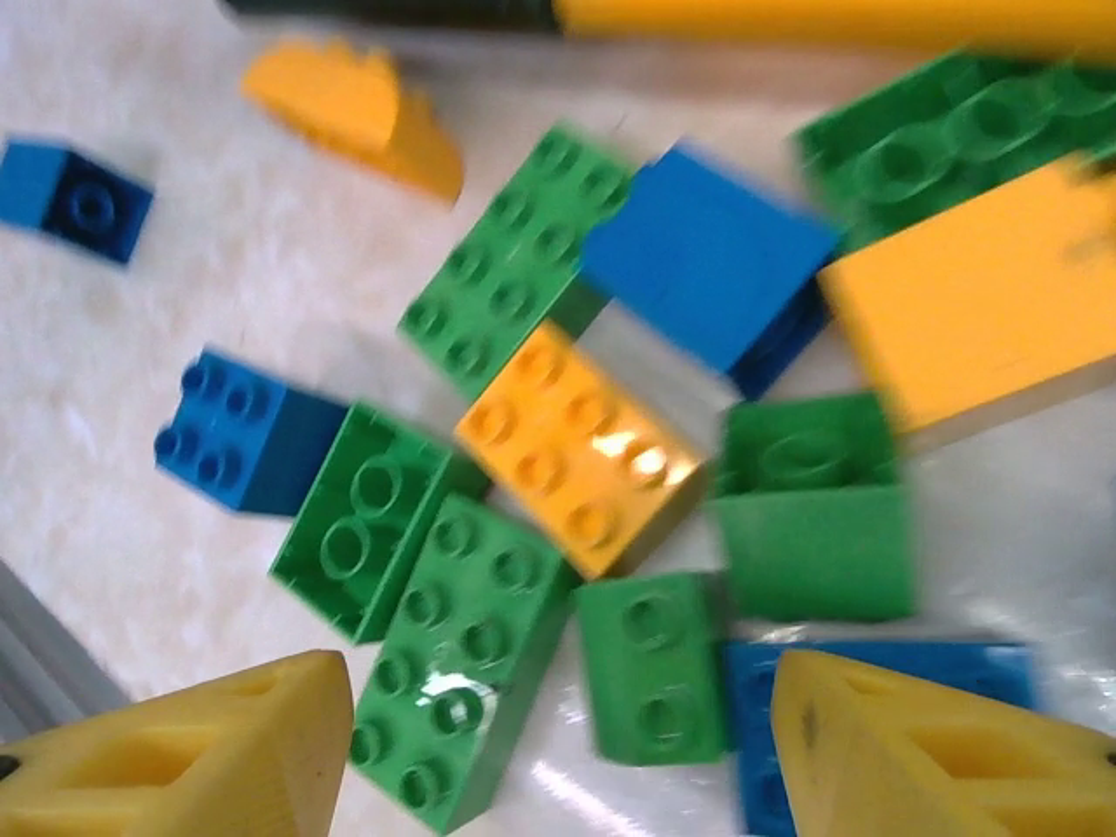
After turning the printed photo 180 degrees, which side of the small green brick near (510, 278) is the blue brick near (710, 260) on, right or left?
left
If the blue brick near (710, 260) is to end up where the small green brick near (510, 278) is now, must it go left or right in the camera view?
left
